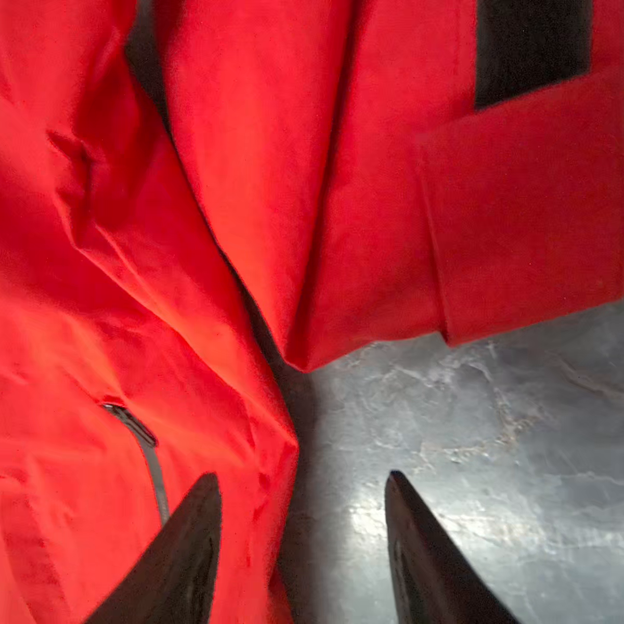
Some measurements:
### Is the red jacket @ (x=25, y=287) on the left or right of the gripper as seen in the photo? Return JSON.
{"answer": "left"}

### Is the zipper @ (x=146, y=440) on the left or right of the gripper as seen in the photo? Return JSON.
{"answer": "left"}

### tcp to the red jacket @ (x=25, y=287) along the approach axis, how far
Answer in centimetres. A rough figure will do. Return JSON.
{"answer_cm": 9}

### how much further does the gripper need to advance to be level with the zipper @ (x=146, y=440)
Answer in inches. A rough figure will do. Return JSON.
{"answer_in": 3}

